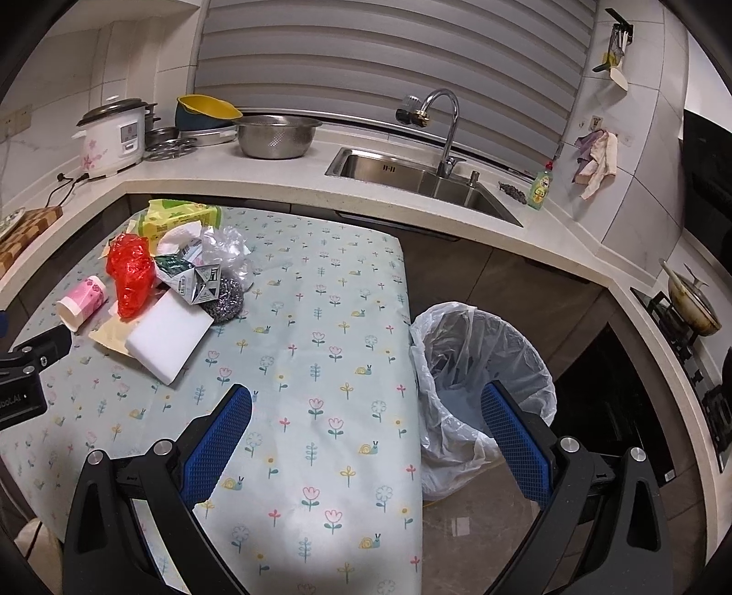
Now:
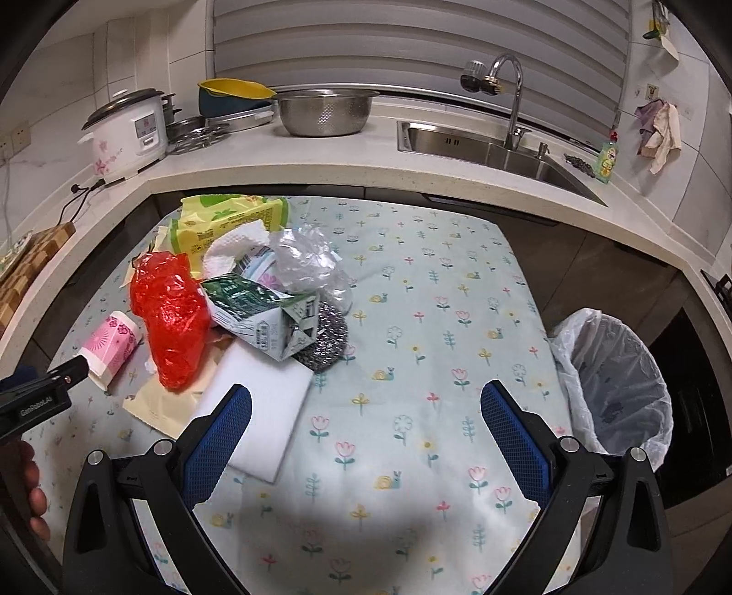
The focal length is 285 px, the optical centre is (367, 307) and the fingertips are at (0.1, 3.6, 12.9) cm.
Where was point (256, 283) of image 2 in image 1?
[189, 262]
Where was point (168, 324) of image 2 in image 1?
[130, 273]
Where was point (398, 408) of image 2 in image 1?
[266, 351]
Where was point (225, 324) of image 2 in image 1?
[162, 278]
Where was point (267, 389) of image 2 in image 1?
[180, 322]
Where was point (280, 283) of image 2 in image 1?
[203, 262]
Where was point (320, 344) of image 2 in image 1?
[221, 303]
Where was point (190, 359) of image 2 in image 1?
[139, 298]
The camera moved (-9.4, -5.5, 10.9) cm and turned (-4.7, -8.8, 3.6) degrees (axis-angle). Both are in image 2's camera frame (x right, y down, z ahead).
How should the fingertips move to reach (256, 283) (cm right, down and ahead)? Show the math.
In image 1: (189, 262)
Lens distortion: too large to triangulate
Estimated depth: about 25.5 cm
Right of the camera: about -10.6 cm
Down from the camera: about -2.3 cm
Offset = (right, down, depth) - fingertips = (-10.6, -2.3, 25.5) - (0.1, 3.6, 12.9) = (-10.7, -5.9, 12.6) cm
Would the fingertips close on that exact spot? no
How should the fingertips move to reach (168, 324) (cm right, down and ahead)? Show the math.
In image 1: (130, 273)
Lens distortion: too large to triangulate
Estimated depth: about 16.2 cm
Right of the camera: about -13.8 cm
Down from the camera: about 1.2 cm
Offset = (right, down, depth) - fingertips = (-13.8, 1.2, 16.2) - (0.1, 3.6, 12.9) = (-13.9, -2.4, 3.3) cm
Would the fingertips close on that exact spot? no
